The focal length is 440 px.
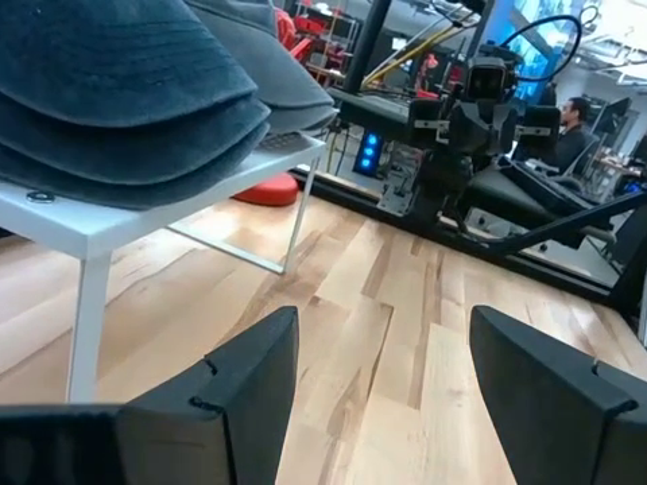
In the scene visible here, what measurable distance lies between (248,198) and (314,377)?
0.38m

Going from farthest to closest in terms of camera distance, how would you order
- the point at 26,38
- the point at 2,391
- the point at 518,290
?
the point at 518,290 → the point at 2,391 → the point at 26,38

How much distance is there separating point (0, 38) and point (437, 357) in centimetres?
41.5

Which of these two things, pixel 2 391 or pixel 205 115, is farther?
pixel 2 391

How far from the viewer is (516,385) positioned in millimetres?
80

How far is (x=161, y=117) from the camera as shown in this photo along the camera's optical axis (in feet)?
0.64

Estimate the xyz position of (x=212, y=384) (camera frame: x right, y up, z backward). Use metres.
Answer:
(-0.017, -0.022, -0.067)

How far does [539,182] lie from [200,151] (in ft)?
3.28

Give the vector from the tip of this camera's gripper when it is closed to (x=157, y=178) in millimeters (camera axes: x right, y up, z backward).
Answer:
(-90, 49, -89)

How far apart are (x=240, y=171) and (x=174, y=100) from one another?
0.337 ft

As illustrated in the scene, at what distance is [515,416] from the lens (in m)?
0.08

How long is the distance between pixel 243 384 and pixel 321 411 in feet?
0.95

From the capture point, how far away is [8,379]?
28.1 cm

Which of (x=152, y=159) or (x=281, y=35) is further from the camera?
(x=281, y=35)

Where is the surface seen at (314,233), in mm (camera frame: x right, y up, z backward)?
(-12, 13, -642)

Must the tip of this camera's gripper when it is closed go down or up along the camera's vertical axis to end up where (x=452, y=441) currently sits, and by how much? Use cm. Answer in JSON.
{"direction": "down", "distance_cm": 14.0}

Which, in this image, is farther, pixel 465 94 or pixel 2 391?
pixel 465 94

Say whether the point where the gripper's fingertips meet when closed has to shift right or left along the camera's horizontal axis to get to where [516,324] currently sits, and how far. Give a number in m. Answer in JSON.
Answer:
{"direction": "right", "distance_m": 0.025}

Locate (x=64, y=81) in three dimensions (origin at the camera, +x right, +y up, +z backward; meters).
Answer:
(-0.105, 0.066, -0.182)

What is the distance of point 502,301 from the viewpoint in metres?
0.61

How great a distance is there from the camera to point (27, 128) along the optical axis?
0.604ft

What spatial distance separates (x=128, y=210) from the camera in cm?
20.4

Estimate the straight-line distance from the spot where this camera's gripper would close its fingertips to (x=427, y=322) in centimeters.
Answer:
41.6

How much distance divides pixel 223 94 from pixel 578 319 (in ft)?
2.04

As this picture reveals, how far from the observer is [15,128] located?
0.18m

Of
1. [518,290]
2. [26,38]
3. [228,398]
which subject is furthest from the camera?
[518,290]

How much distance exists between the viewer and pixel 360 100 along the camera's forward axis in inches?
44.90
